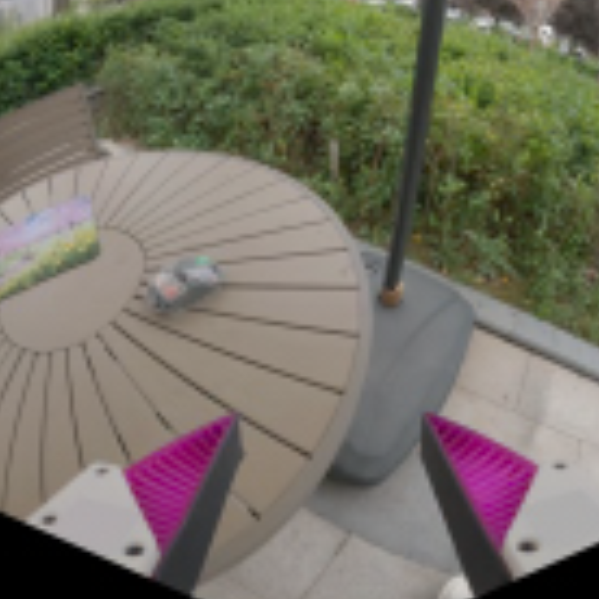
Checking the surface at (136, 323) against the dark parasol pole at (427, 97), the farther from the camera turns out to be the dark parasol pole at (427, 97).
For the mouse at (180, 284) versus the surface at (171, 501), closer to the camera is the surface at (171, 501).
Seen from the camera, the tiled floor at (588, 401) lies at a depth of one hundred twenty-three centimetres.
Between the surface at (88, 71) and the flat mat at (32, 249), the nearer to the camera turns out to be the flat mat at (32, 249).
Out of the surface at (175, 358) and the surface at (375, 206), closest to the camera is the surface at (175, 358).
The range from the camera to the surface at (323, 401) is thirty-seven centimetres.
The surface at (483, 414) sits one hundred twenty-five centimetres from the camera.
